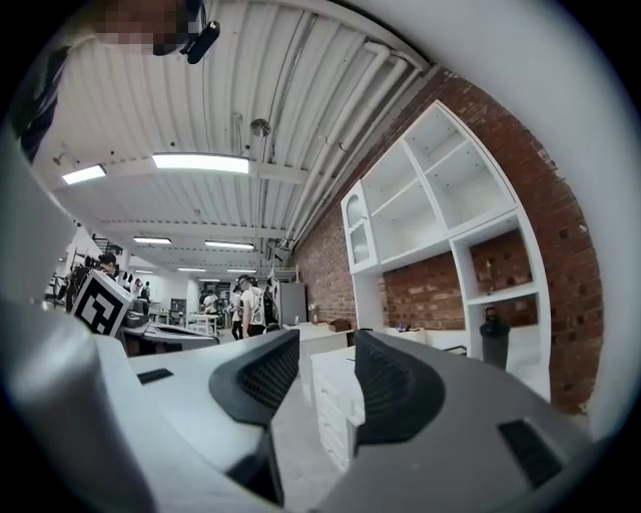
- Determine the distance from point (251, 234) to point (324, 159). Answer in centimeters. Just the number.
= 261
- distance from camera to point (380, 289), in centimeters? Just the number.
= 122
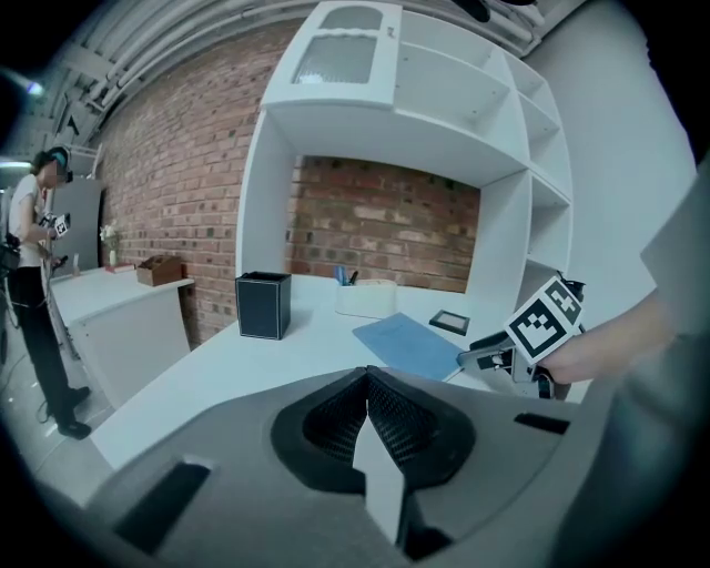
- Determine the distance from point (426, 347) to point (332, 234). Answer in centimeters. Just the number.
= 49
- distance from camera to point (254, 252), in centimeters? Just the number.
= 36
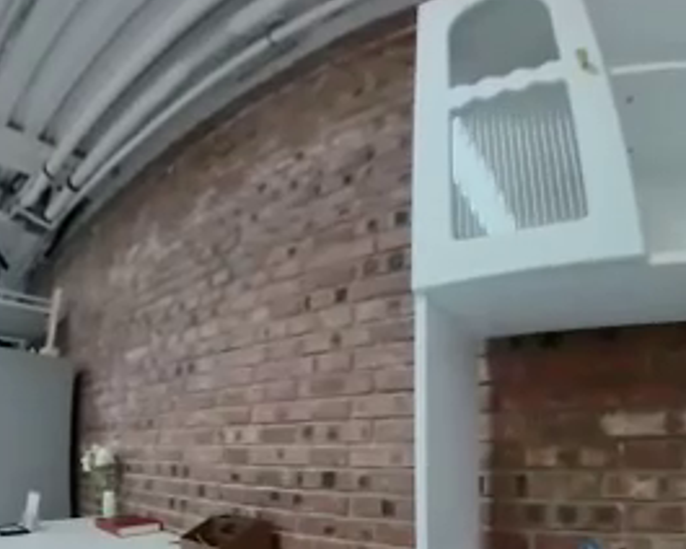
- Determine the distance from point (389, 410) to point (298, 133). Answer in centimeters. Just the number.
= 101
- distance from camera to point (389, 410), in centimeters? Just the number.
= 83
